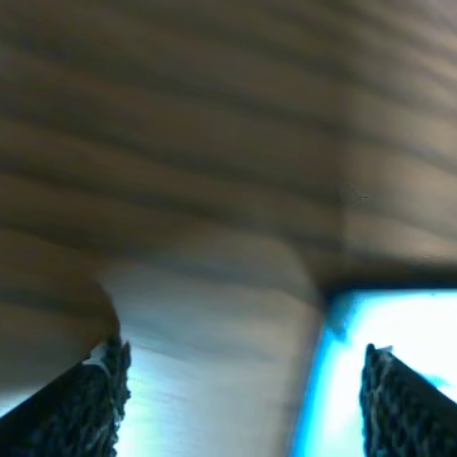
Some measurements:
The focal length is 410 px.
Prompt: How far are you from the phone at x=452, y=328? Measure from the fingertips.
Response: 7.2 cm away.

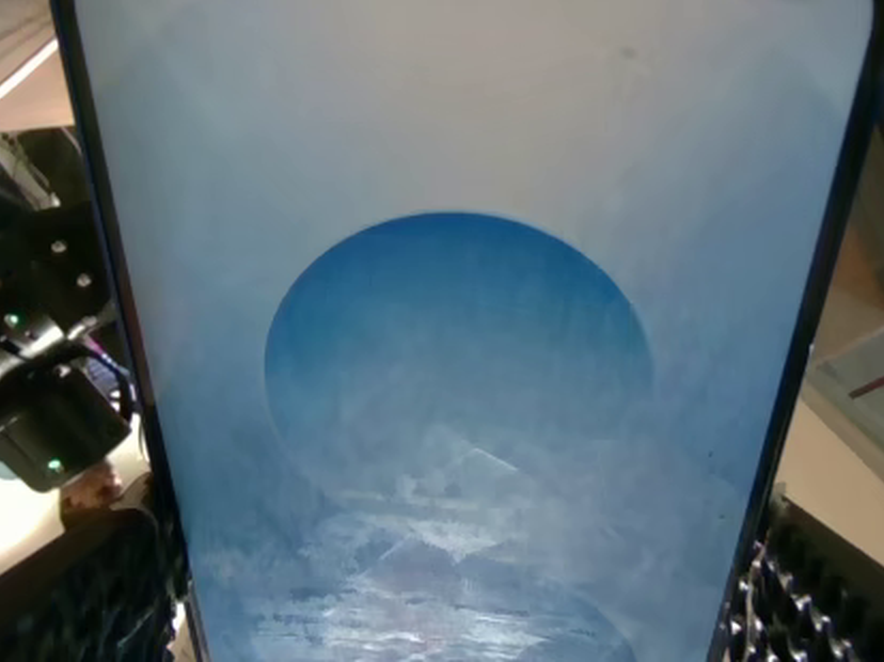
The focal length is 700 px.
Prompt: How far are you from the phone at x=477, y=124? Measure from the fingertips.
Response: 5.6 cm away.

